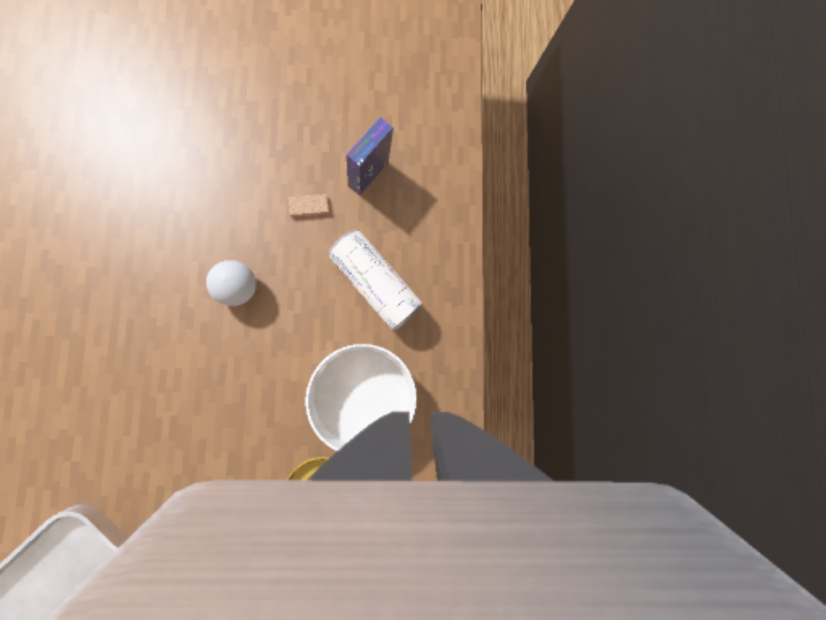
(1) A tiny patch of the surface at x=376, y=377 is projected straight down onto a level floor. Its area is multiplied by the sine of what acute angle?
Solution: Approximately 90°
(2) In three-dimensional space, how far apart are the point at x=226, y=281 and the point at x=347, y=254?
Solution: Approximately 146 millimetres
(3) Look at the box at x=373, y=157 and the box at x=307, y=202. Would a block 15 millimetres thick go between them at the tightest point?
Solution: Yep
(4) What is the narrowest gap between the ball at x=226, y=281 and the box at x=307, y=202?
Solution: Approximately 90 millimetres
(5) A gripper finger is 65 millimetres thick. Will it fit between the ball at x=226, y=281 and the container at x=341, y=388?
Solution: Yep
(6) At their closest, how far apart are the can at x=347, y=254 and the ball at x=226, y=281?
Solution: Approximately 96 millimetres
